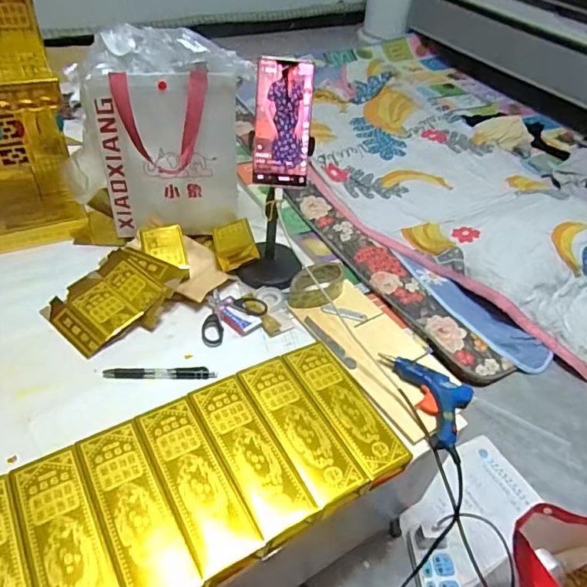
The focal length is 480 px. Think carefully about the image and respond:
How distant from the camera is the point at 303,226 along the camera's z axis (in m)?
1.493

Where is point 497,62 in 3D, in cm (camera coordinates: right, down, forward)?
(93.8, -106.2, 223.1)

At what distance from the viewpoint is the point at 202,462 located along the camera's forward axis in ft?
1.727

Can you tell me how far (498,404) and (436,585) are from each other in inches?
17.15

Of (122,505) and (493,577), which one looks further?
(493,577)

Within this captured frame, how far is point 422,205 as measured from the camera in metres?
1.507

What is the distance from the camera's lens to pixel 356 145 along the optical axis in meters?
1.780

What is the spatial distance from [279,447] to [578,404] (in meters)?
0.872

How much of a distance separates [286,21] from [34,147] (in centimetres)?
222.2

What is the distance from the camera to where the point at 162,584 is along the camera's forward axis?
445mm

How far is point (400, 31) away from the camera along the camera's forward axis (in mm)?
2475

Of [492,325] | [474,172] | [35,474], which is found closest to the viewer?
[35,474]

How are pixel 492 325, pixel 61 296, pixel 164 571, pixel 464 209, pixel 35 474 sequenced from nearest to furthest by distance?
1. pixel 164 571
2. pixel 35 474
3. pixel 61 296
4. pixel 492 325
5. pixel 464 209

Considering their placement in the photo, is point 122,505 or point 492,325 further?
point 492,325

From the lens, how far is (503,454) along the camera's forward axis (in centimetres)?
101.4

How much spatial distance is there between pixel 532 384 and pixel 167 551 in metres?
0.952

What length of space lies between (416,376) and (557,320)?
27.49 inches

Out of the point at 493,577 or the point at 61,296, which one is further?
the point at 493,577

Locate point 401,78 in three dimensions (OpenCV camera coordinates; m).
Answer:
(0.485, -0.965, 2.172)

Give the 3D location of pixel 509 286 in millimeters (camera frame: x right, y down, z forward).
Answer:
(531, -16, 1190)

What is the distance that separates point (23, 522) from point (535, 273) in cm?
116.2

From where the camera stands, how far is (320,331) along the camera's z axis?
720 millimetres

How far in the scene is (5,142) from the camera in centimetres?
76.2
